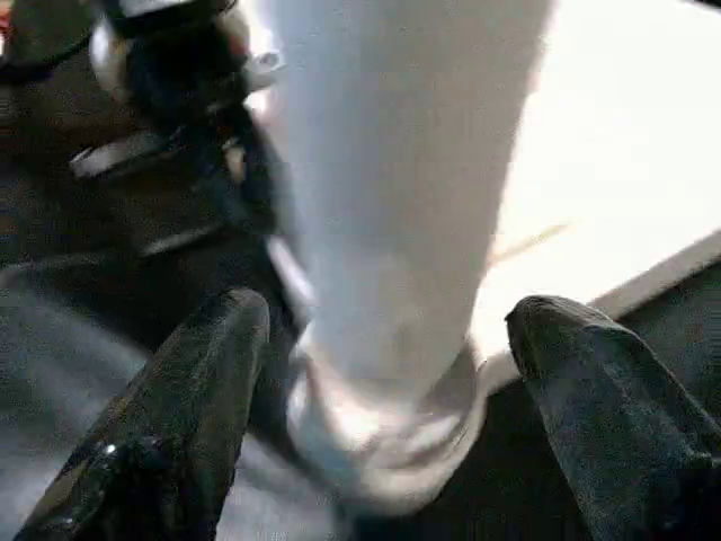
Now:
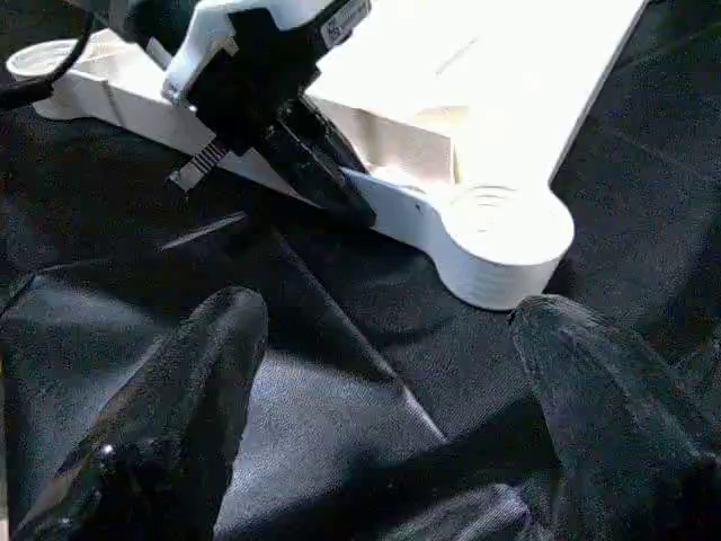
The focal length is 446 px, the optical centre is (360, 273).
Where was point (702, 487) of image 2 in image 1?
on the gripper
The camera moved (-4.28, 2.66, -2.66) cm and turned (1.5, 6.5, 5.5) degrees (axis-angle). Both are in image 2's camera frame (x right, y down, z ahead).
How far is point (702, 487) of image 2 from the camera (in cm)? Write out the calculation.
Same point in image 1: it moves with the camera, so can't triangulate
Estimated depth ~ 5.4 cm
